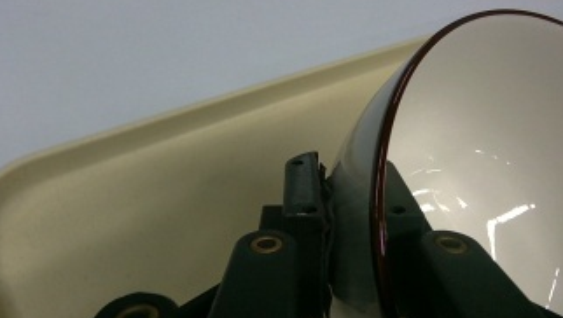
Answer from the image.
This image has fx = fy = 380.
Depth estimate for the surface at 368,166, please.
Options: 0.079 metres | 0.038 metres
0.079 metres
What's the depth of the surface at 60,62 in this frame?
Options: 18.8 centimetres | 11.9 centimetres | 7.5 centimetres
18.8 centimetres
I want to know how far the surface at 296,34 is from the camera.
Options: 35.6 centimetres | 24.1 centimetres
24.1 centimetres
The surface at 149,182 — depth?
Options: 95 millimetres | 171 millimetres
171 millimetres
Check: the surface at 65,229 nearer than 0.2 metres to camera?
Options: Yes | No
Yes
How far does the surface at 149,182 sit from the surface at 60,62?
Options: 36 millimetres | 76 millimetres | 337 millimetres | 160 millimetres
76 millimetres
